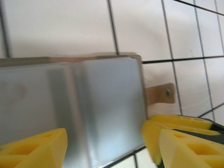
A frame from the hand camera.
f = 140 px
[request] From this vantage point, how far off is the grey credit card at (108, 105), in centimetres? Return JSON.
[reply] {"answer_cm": 13.0}
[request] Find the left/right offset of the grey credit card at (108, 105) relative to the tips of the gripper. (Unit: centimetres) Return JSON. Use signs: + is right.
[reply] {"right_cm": -0.4}
